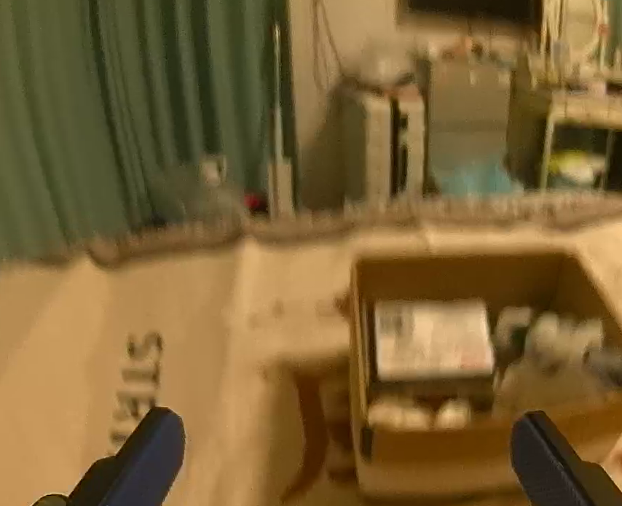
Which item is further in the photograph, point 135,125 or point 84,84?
point 135,125

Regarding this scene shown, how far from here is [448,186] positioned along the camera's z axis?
5.467 ft

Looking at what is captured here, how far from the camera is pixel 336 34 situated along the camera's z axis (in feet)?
6.242

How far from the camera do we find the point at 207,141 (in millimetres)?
2124

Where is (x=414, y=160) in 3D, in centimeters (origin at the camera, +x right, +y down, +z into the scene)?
(42.5, -38.7, 180.4)

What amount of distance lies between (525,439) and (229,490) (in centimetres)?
28.4

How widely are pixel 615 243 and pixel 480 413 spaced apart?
397 mm

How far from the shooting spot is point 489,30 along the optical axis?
6.220ft

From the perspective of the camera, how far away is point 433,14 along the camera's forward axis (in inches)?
73.23

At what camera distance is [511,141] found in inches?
80.33

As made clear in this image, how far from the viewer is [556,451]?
0.264 ft

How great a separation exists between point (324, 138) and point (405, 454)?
200.3 centimetres

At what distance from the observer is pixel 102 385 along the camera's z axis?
39.6 cm

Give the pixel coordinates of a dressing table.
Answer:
(588, 130)

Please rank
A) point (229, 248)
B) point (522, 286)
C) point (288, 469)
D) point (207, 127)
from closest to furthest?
point (288, 469)
point (522, 286)
point (229, 248)
point (207, 127)

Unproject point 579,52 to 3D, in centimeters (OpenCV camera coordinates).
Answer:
(139.3, -110.5, 191.0)

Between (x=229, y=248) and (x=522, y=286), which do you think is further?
(x=229, y=248)

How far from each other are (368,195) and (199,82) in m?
0.961

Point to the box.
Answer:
[441,450]
